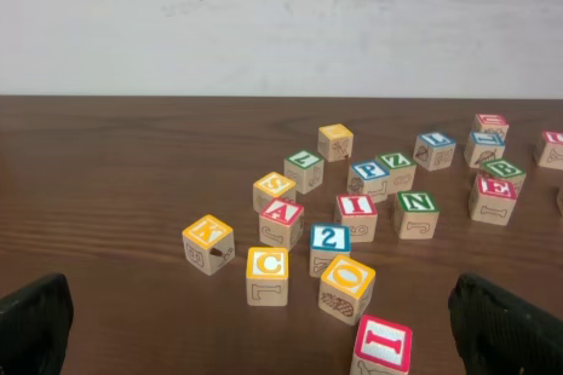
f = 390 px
Side offset from my fingertips to the green-R wooden cube at (x=500, y=169), in inches?
9.2 inches to the right.

How far in front of the end effector tip, along its axis, is the green-R wooden cube at (x=500, y=169), in inches?
10.3 inches.

Compute the distance from the fingertips to the blue-lettered cube at (x=331, y=235). Measure in inches.
8.6 inches.

